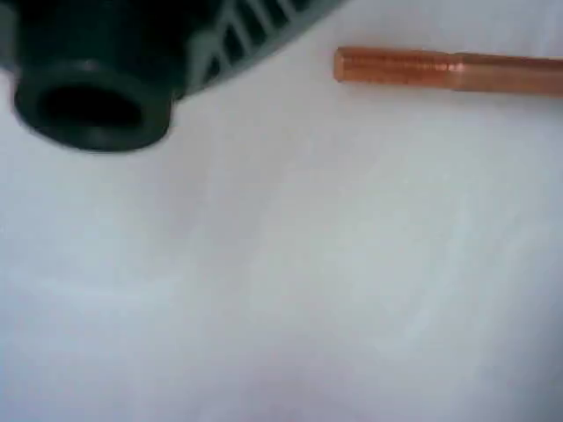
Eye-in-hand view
Find the distance between the spot at pixel (42, 362) and the camera. (in centimetres) It's roughly 21.3 centimetres from the lens.
So how far away from us is the spot at pixel (358, 300) in this picture in centimetres? Looks like 21.4 centimetres.
What's the depth to the spot at pixel (297, 368) in centimetres? Close to 20.7 centimetres.
I'd like the distance from the camera to the spot at pixel (356, 399). (in centimetres) It's roughly 20.0 centimetres from the lens.
What's the depth to the spot at pixel (234, 333) in centimetres? It's roughly 21.5 centimetres from the lens.
What is the distance between the spot at pixel (297, 368) and the spot at pixel (24, 404), measured point to point in centimetres? 14.4 centimetres
Camera-to-spot at pixel (147, 338) range in centimetres? Maybe 21.7 centimetres.
